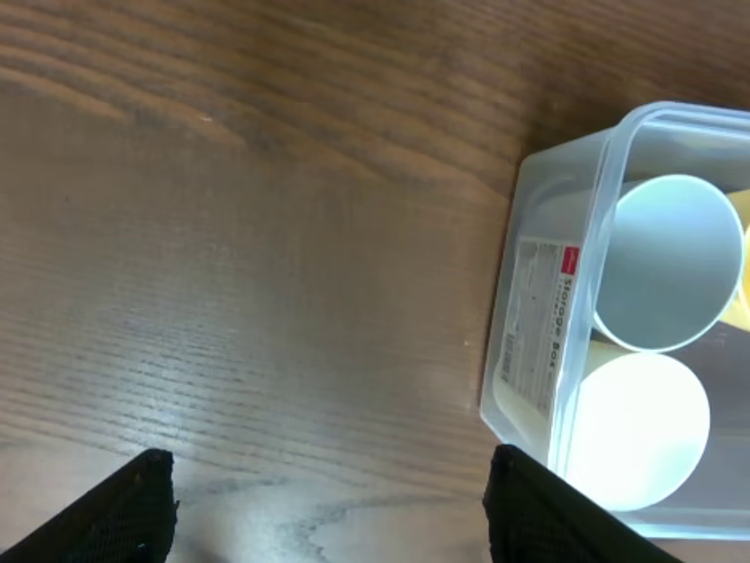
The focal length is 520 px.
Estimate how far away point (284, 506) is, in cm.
31.1
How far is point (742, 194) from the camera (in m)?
0.246
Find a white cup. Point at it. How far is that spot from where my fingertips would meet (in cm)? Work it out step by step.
Where the fingertips would meet: pixel (315, 474), depth ≈ 9.5 cm
White cup: pixel (673, 263), depth ≈ 24.8 cm
Forward = object depth - fingertip depth = 24.8 - 9.5 = 15.3 cm
Right of the fingertips ≈ 17.1 cm
Down from the fingertips ≈ -4.6 cm
Total distance = sqrt(forward^2 + right^2 + down^2) = sqrt(15.3^2 + 17.1^2 + (-4.6)^2) = 23.4 cm
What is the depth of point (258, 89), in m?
0.273
